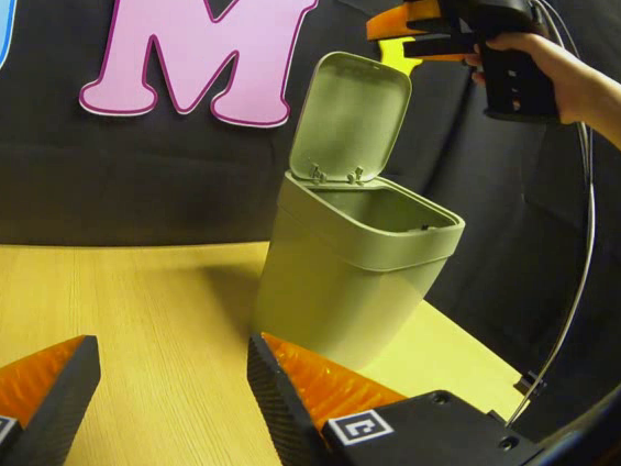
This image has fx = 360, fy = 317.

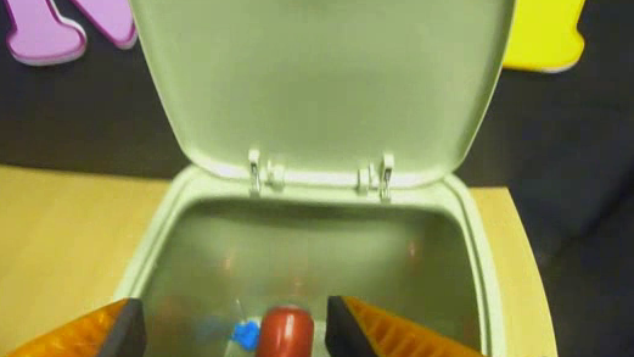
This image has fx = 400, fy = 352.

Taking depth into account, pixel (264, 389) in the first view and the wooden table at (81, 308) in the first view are 449 mm apart.
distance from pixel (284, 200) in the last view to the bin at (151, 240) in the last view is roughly 96 mm
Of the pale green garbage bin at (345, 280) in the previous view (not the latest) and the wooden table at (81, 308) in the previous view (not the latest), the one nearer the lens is the pale green garbage bin.
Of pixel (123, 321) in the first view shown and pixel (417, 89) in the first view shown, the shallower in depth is pixel (123, 321) in the first view shown.
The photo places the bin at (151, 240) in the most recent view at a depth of 217 mm.
